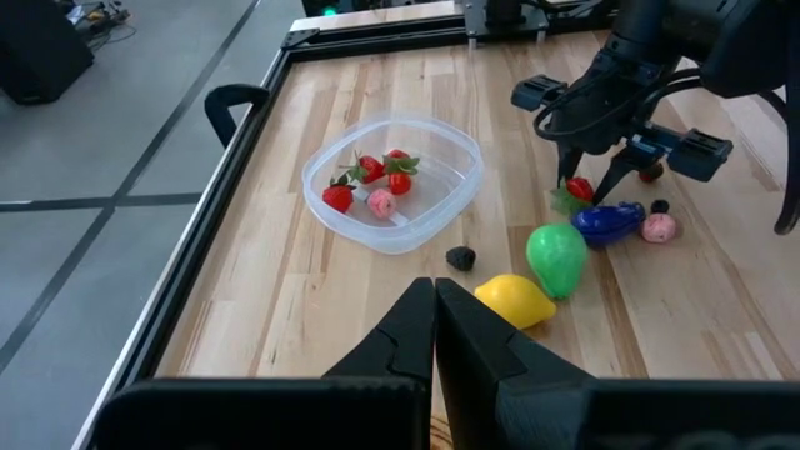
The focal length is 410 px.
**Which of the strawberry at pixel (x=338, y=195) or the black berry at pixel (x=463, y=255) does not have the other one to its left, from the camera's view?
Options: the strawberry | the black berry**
the strawberry

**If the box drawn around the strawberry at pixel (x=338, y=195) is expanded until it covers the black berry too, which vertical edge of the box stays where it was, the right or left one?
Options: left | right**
left

